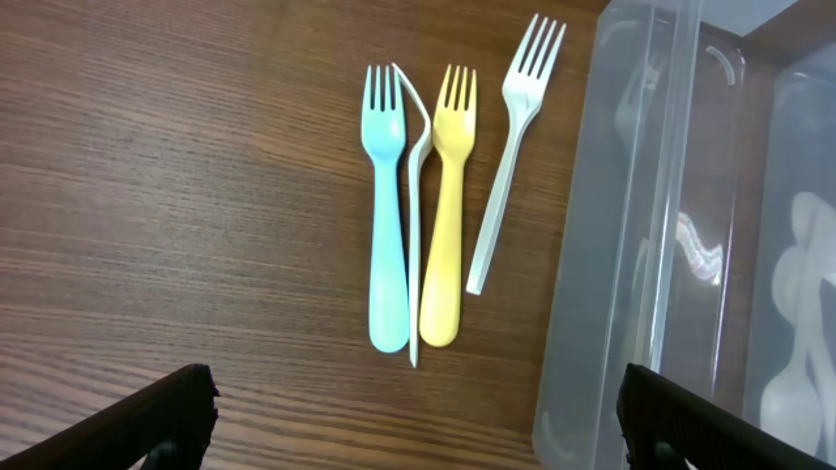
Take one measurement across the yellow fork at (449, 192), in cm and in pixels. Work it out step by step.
True size ~ 16.3 cm
Endpoints: (439, 346), (458, 66)
Size in pixels = sqrt((458 - 439)**2 + (346 - 66)**2) = 281 px
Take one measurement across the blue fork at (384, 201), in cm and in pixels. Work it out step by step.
True size ~ 15.2 cm
Endpoints: (383, 86), (387, 351)
Size in pixels = sqrt((387 - 383)**2 + (351 - 86)**2) = 265 px
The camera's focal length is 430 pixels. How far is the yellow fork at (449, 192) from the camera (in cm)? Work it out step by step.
Depth = focal length * true size / size in pixels = 430 * 16.3 / 281 = 24.9 cm
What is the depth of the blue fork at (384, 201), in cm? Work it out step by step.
Depth = focal length * true size / size in pixels = 430 * 15.2 / 265 = 24.7 cm
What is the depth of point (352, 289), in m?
0.233
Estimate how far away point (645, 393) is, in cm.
8.4
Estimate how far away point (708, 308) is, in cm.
26.6
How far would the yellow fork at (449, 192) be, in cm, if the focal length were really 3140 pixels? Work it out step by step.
Depth = focal length * true size / size in pixels = 3140 * 16.3 / 281 = 182.1 cm
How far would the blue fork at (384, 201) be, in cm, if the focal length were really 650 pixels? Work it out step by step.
Depth = focal length * true size / size in pixels = 650 * 15.2 / 265 = 37.3 cm
